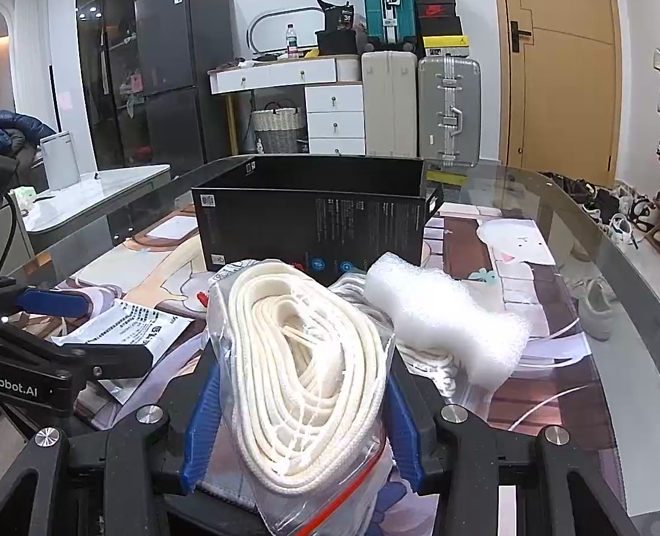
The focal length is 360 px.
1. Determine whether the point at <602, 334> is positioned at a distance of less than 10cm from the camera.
no
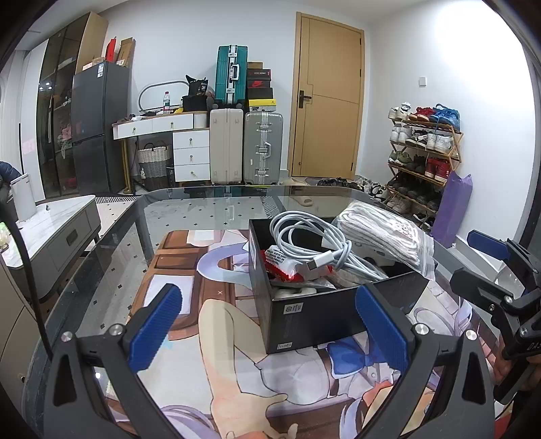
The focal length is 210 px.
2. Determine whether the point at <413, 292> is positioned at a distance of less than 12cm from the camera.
no
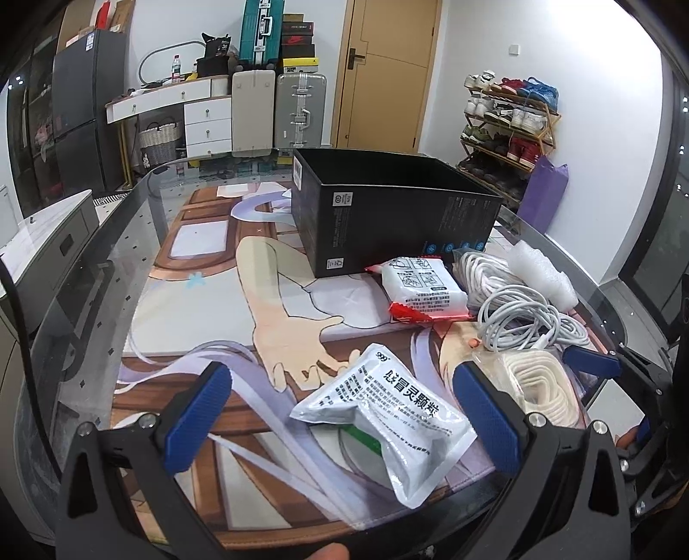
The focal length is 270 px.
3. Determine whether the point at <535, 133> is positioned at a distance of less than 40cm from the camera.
no
